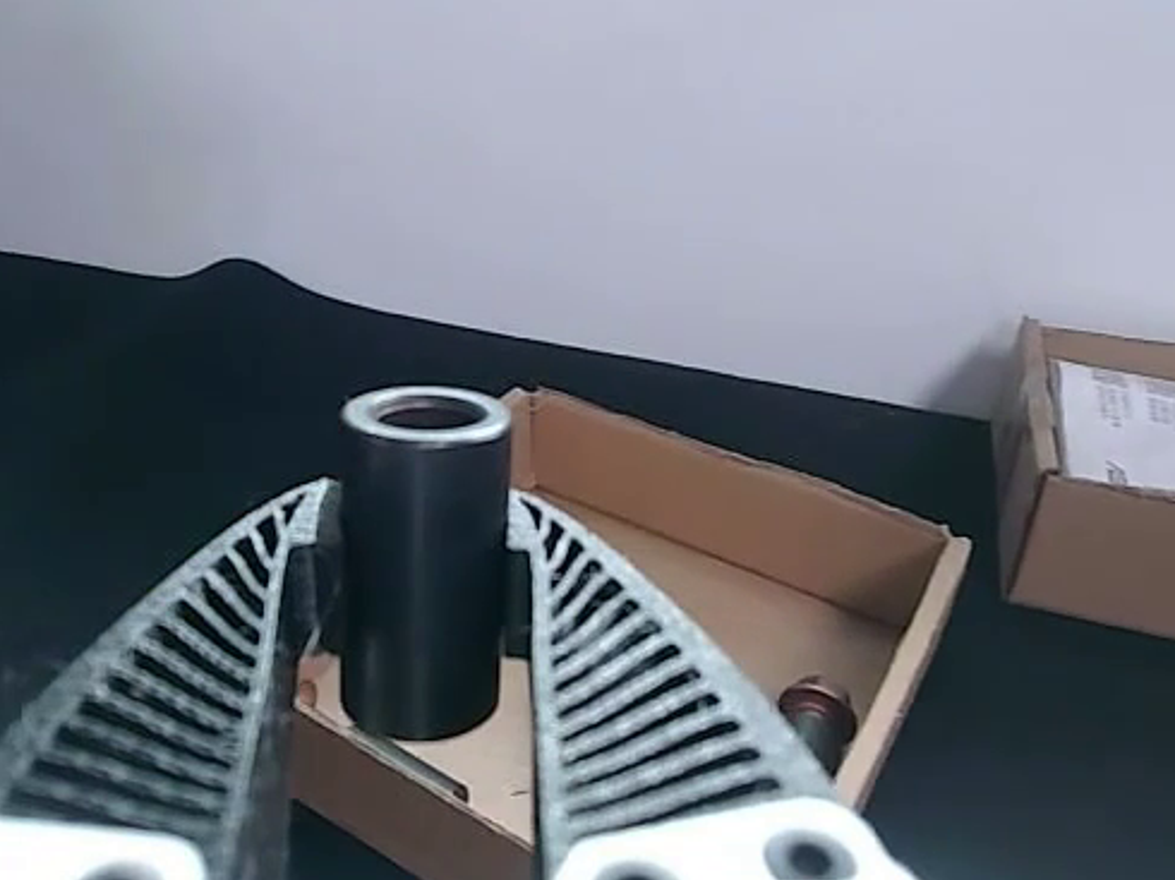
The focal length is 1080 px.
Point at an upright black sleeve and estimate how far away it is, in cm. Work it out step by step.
Pixel: (418, 610)
Edge pixels: (425, 387), (425, 739)
Apparent size = 739 − 387 = 352 px
True size ≈ 4.1 cm
Depth = focal length × true size ÷ apparent size = 1080 × 4.1 ÷ 352 = 12.6 cm
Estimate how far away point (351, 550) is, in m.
0.124
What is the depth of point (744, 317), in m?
0.463
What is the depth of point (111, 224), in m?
0.563
